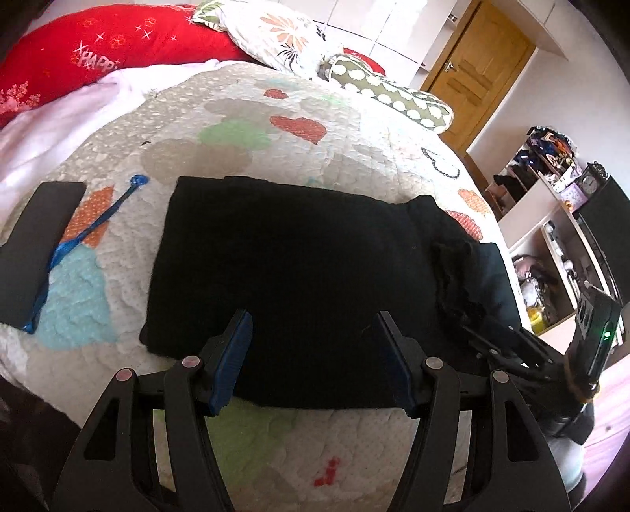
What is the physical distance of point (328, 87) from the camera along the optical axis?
530 mm

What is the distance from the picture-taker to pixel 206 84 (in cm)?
34.7

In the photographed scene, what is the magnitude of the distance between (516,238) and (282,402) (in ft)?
5.848

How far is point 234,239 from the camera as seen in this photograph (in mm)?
148

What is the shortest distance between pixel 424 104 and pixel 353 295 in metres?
0.692

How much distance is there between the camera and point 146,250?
0.154m

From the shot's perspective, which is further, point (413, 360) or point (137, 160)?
point (137, 160)

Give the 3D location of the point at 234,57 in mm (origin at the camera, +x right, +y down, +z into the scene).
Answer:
(-220, -572, 492)

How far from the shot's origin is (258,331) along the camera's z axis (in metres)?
0.135

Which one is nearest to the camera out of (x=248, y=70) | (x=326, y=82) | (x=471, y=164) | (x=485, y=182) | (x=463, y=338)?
(x=463, y=338)

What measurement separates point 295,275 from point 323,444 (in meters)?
0.115

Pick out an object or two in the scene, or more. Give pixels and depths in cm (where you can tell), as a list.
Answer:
- quilt [236, 146]: 26.0 cm
- black pants [299, 268]: 16.0 cm
- door [477, 66]
- blue strap [90, 228]

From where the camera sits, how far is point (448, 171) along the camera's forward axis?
1.426 ft

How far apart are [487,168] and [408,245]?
2.926m

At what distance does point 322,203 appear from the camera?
189 mm

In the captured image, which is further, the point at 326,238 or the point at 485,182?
the point at 485,182

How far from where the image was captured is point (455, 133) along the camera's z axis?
2.384 metres

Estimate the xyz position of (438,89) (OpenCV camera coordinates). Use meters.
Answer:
(1.427, -1.905, 1.976)
